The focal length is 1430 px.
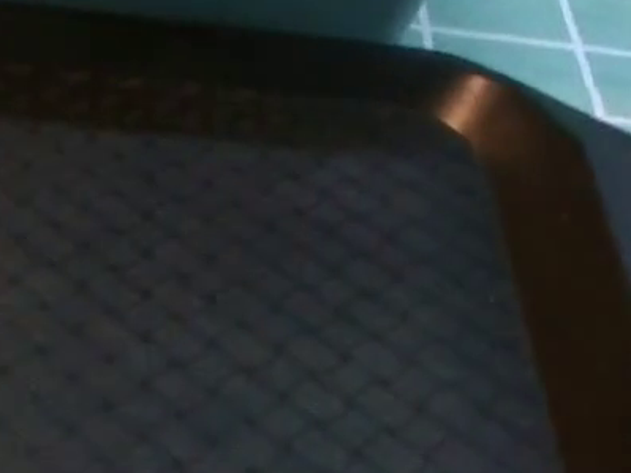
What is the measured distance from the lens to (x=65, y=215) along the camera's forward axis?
337mm

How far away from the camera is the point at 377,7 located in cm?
41.0

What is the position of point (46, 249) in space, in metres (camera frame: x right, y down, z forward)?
(-0.061, 0.003, 0.326)

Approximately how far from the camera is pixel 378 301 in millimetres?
330

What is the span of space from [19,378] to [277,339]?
0.187ft

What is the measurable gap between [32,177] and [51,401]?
7.6 centimetres

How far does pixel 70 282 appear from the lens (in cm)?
31.8

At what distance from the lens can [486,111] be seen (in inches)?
15.58

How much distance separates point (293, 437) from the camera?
0.955 feet

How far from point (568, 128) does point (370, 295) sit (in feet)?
0.244

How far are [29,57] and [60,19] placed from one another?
0.015 m

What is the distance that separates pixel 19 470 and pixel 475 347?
108mm

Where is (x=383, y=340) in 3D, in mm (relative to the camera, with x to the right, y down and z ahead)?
(15, 23, 319)

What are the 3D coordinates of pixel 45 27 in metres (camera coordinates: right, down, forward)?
(-0.072, -0.055, 0.390)

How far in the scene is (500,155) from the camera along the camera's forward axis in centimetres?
38.4

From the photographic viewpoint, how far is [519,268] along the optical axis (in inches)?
13.76

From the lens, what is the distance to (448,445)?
29.6 centimetres

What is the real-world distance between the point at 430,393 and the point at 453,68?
0.414 feet
